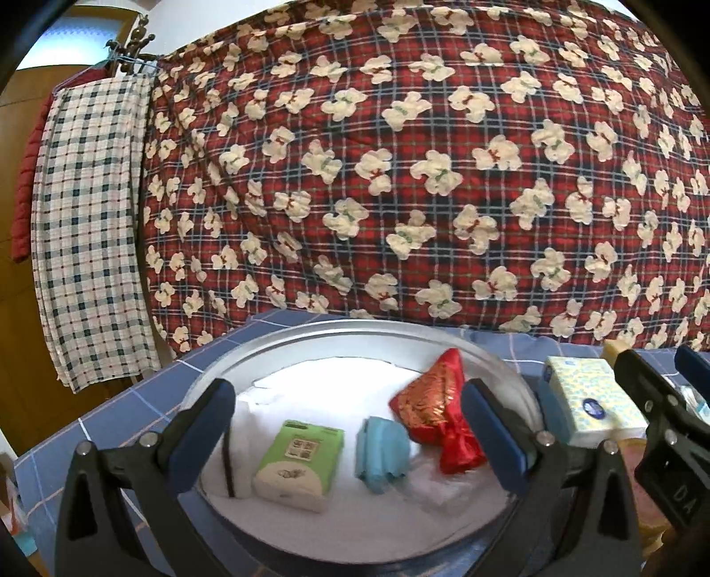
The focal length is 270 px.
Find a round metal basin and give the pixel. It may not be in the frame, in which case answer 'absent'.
(310,336)

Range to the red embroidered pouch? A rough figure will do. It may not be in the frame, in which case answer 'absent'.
190 mm.

